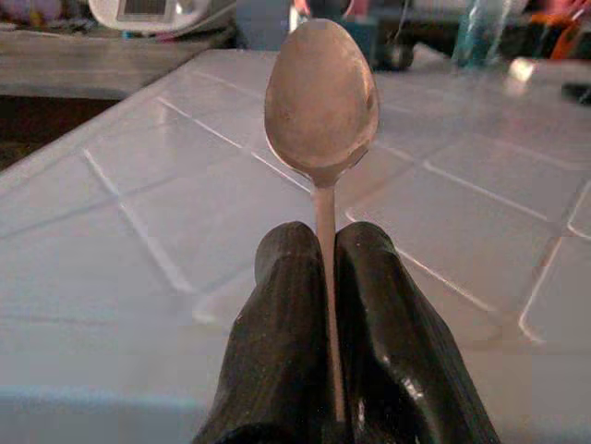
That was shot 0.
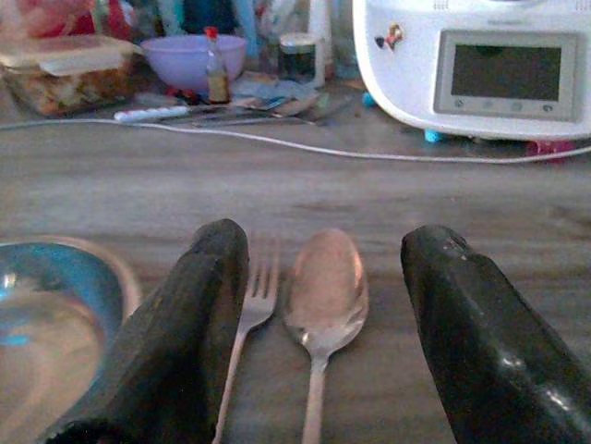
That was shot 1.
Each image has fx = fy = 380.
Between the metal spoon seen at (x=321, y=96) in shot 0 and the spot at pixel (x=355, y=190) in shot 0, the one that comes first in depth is the metal spoon seen at (x=321, y=96) in shot 0.
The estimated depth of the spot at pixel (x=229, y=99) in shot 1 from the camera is eighteen inches.
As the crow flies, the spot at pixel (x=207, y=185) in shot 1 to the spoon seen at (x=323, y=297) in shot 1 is six inches.
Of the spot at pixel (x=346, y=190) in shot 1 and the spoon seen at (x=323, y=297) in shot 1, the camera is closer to the spoon seen at (x=323, y=297) in shot 1.
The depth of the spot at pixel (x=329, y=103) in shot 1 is eighteen inches.
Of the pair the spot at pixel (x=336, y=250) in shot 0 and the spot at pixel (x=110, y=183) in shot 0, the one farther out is the spot at pixel (x=110, y=183) in shot 0.
